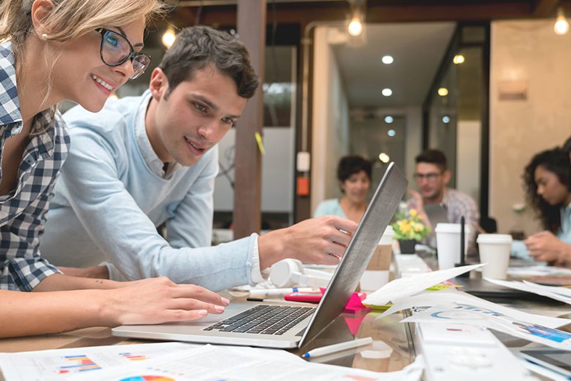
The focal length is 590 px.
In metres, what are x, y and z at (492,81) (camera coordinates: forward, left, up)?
(5.55, -1.93, 1.01)

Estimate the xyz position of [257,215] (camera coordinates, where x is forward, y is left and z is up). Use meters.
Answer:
(2.80, 0.14, -0.12)

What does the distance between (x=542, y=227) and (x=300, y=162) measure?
7.23ft

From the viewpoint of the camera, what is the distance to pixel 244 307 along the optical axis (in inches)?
43.9

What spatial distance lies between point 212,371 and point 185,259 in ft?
2.22

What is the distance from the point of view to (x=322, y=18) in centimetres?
585

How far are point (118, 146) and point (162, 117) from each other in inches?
5.8

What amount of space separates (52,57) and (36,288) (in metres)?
0.45

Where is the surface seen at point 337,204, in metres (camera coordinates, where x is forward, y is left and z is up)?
(4.93, -0.43, -0.12)

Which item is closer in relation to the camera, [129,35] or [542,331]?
[542,331]

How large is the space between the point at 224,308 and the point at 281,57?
511cm

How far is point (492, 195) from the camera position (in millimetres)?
5479

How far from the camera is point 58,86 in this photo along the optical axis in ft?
3.61

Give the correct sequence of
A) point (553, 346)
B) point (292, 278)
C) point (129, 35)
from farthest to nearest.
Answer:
point (292, 278)
point (129, 35)
point (553, 346)

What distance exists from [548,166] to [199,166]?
2942 millimetres

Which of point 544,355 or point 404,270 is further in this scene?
point 404,270

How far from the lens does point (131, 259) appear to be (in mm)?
1327

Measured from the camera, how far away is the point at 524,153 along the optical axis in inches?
214

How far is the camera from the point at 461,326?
0.70 meters

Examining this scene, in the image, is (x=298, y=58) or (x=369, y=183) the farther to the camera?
(x=298, y=58)

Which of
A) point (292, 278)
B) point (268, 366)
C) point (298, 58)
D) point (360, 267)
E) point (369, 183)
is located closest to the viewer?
point (268, 366)

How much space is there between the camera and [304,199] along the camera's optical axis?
5.73 m

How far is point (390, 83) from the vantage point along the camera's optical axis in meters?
8.11
